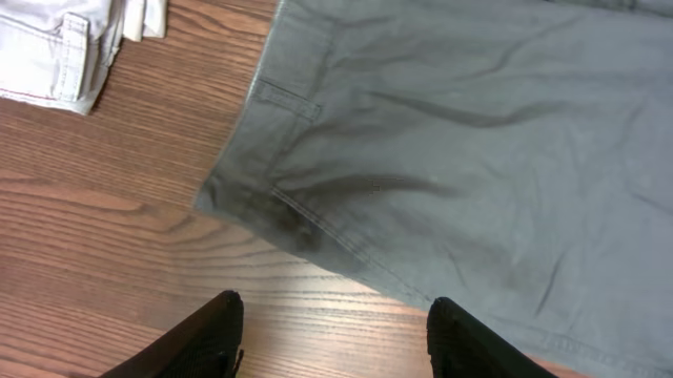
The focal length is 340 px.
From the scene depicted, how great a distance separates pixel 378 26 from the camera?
9.33 inches

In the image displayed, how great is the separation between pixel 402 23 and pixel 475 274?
0.20 metres

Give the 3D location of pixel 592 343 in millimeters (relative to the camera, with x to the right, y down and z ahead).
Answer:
(223, 135, 296)

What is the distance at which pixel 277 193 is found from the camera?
27.1cm

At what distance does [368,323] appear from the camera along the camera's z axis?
0.30m

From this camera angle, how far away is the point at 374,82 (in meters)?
0.25

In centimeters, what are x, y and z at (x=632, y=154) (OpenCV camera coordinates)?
(21.2, -2.5, 24.3)

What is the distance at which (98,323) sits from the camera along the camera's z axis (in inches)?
12.48

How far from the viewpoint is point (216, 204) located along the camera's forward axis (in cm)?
27.8

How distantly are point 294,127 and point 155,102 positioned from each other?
10.8 cm

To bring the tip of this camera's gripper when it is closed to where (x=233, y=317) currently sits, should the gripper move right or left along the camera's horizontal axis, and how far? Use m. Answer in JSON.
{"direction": "left", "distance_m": 0.027}

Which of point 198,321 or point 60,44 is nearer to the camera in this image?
point 198,321

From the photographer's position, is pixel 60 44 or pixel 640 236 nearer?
pixel 60 44

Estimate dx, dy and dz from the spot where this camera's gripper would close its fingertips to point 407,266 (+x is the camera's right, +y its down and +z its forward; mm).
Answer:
(53, 24, 163)

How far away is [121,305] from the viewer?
31.0cm

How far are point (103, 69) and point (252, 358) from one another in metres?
0.27

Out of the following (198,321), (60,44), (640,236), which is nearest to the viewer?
(198,321)

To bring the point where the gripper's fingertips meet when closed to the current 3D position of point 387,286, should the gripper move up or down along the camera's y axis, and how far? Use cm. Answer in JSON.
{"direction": "down", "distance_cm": 4.0}

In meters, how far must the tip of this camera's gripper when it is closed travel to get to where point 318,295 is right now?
0.21

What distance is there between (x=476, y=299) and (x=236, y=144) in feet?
0.76

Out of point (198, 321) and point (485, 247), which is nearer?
point (198, 321)

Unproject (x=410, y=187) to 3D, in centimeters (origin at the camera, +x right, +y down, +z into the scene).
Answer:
(5.7, -0.2, 26.6)

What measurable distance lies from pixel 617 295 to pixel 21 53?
1.548 feet

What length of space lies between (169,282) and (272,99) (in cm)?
18.7

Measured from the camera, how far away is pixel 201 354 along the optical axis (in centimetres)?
6.9

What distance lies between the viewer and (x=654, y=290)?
0.28m

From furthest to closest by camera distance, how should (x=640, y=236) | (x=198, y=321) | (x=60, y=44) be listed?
1. (x=640, y=236)
2. (x=60, y=44)
3. (x=198, y=321)
